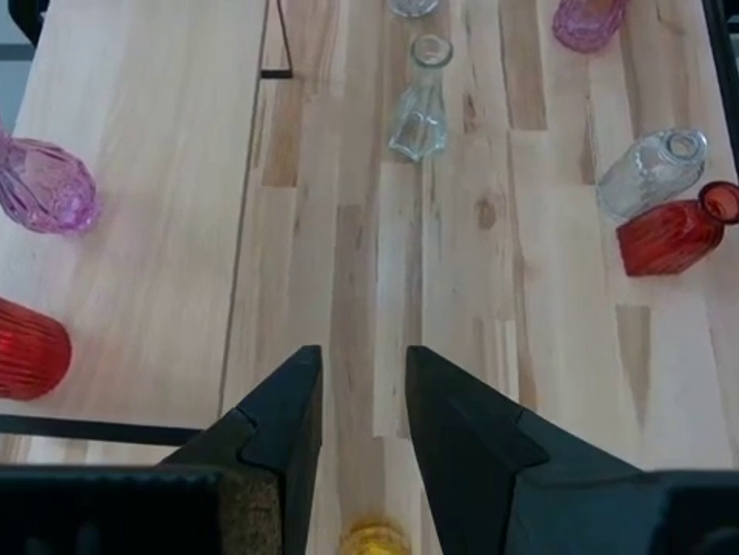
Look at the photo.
### Which one is deeper in the image, the spot at (46,205) or the spot at (293,59)? Return JSON.
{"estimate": "spot at (293,59)"}

### From where the camera is, is the spot at (712,403) the more distant one compared to the spot at (496,68)? Return JSON.
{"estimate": false}

### Looking at this photo, what's the depth of the spot at (220,427) in cm? Return JSON.
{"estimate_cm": 6.7}

### What is the depth value of the spot at (518,110) in cm? Return JSON.
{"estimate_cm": 56.0}

### Judge whether the spot at (140,91) lies more than 30 cm away from the camera. Return JSON.
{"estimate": true}

### Calculate the distance from the spot at (293,59) to the spot at (140,91). Give it in cm. Return JSON.
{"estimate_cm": 23.6}

### What is the true 3D distance from the spot at (518,110) to the spot at (496,68) in cm? Return JSON.
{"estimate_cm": 5.8}

